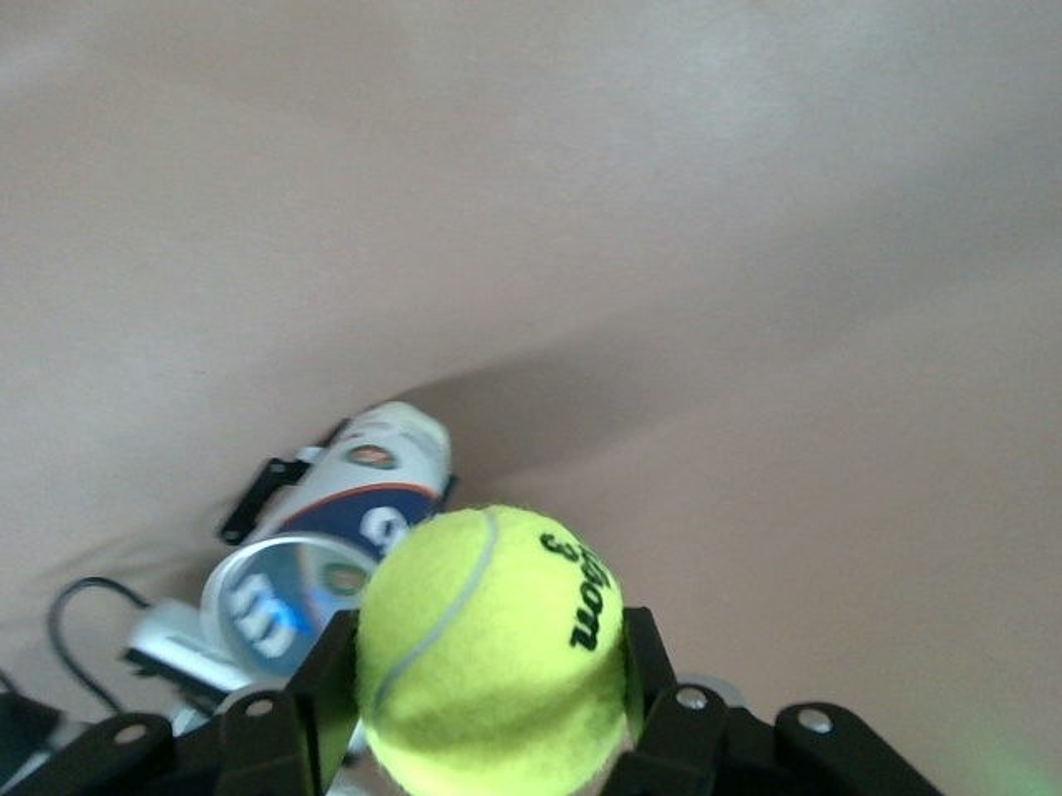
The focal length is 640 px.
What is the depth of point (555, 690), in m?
0.126
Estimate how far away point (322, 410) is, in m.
0.438
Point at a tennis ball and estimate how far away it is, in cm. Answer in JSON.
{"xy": [492, 679], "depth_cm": 12.4}
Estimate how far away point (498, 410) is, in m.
0.442
